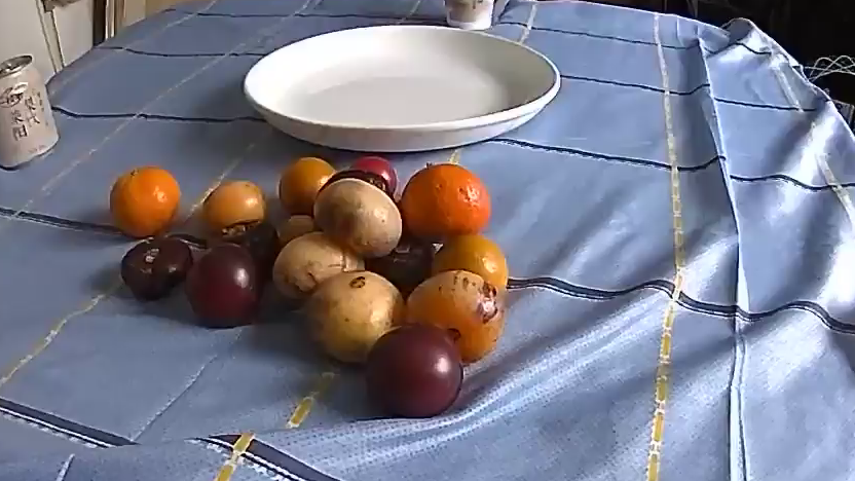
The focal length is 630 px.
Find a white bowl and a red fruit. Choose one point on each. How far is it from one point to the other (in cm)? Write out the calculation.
White bowl: at (373, 88), depth ≈ 52.6 cm
Red fruit: at (413, 371), depth ≈ 25.0 cm
Gap in the image plane ≈ 23.2 cm
Depth gap = 52.6 - 25.0 = 27.6 cm
Total distance = √(gap in the image plane² + depth gap²) = √(23.2² + 27.6²) = 36.1 cm
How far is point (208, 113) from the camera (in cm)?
51.1
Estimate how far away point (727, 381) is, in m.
0.28
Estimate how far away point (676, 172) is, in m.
0.43
